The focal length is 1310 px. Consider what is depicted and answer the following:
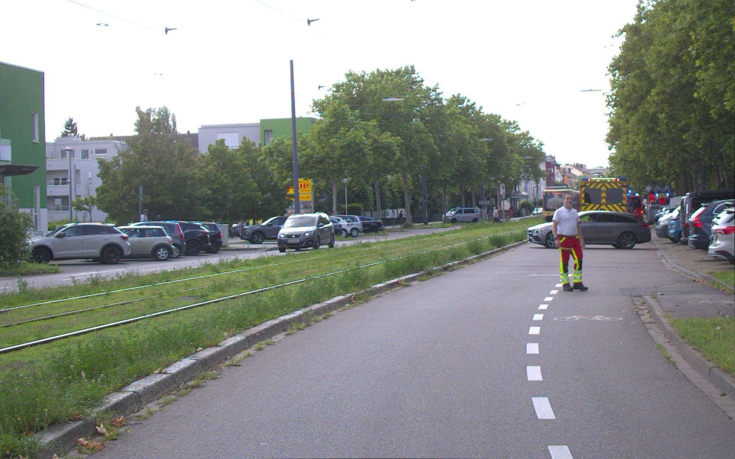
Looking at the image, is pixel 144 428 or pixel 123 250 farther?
pixel 123 250

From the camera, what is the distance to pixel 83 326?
1787 centimetres

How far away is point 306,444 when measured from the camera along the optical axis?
27.4ft

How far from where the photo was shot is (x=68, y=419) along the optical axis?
8.32 meters

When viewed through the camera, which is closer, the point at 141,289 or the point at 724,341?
the point at 724,341

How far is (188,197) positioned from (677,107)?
116 ft

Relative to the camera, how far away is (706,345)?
12556 mm

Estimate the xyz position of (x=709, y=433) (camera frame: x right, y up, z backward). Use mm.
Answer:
(2259, -1356, -8591)

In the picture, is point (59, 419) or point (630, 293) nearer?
point (59, 419)

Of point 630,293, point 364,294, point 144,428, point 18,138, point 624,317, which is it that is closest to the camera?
point 144,428

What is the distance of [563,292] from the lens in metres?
23.2

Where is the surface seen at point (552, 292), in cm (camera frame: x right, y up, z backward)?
(334, -119, -2339)

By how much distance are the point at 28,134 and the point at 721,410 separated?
60.6m

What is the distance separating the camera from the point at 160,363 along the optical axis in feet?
36.4

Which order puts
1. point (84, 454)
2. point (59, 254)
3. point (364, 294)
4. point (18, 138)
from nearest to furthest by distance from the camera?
point (84, 454)
point (364, 294)
point (59, 254)
point (18, 138)

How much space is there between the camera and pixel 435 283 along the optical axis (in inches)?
1009

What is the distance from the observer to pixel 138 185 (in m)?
74.2

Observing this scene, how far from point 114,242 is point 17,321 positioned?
1188 inches

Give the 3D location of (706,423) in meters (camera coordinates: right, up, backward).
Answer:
(2.34, -1.36, -9.01)

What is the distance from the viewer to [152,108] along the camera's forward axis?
259 feet

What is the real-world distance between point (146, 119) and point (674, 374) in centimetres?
6966

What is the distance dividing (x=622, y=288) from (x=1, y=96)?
46.4m

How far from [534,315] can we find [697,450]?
32.7ft
